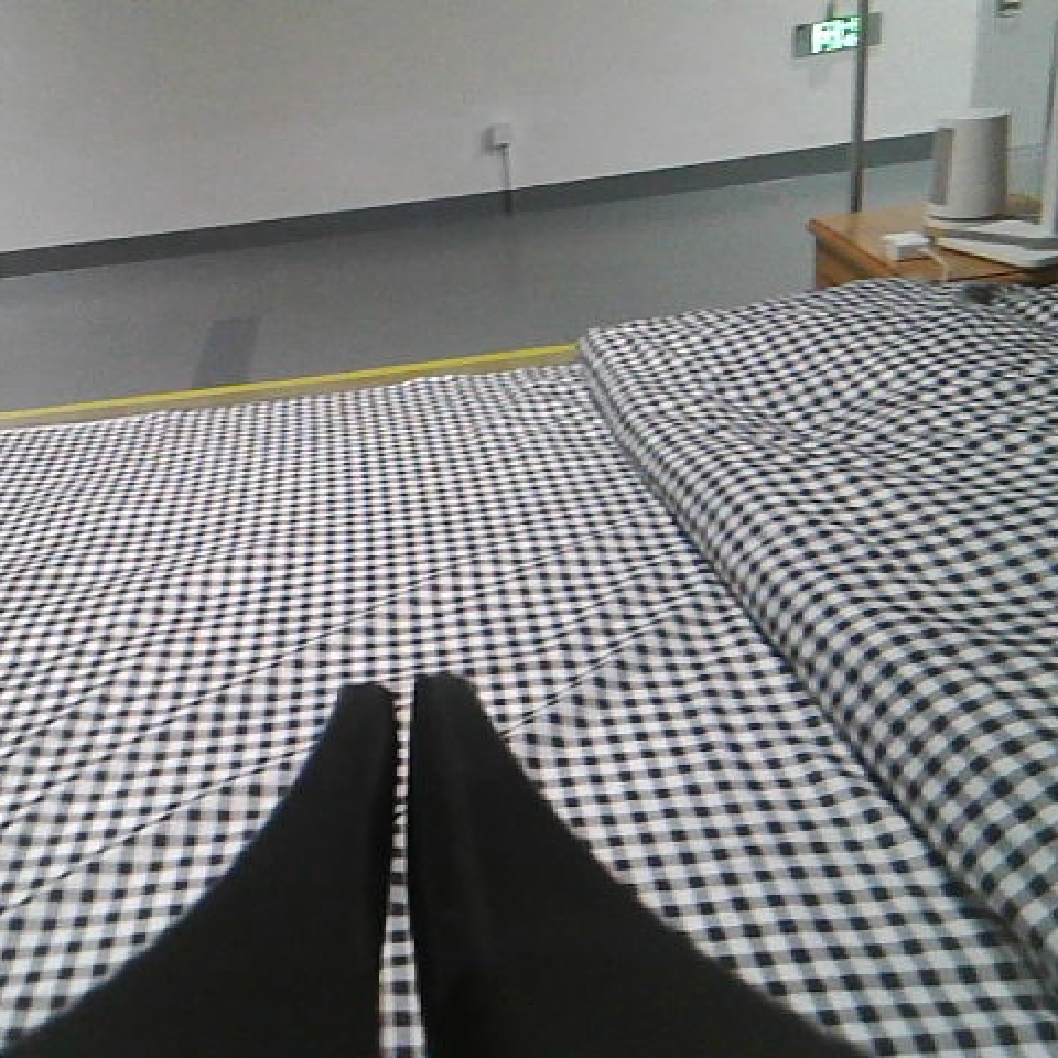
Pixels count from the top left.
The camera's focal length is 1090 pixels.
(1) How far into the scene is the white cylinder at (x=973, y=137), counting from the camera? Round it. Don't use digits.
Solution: Six feet
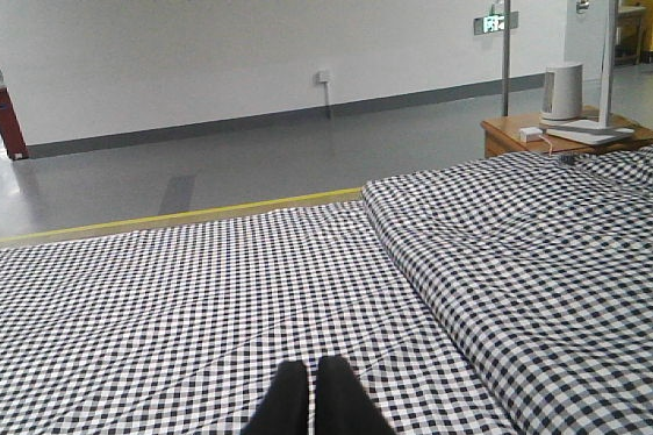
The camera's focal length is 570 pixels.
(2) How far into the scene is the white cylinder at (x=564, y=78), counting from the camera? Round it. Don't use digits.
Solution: Six feet
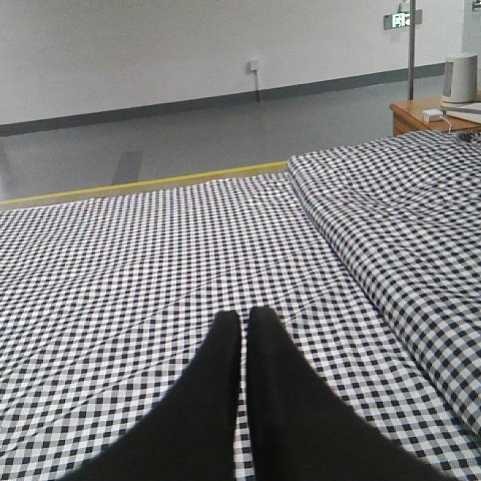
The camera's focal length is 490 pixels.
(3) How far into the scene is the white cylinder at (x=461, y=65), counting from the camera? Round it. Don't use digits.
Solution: Six feet
